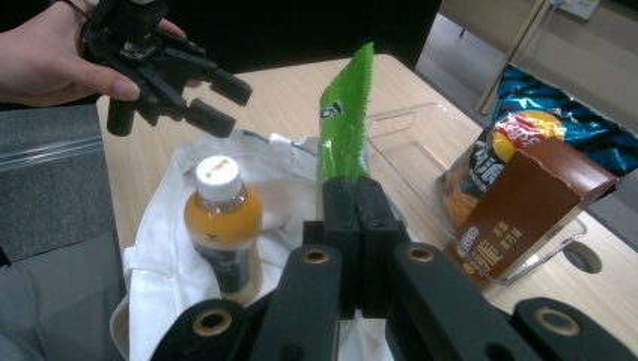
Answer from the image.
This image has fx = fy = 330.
- How do pixel 407,149 and pixel 480,248 compare, which is closer to the camera?
- Pixel 480,248.
- Find the distance between the bottle at 220,218 and pixel 480,248.
- 0.232 meters.
- Please tell me whether pixel 497,54 or pixel 118,72 is farther from the camera.
- Pixel 497,54.
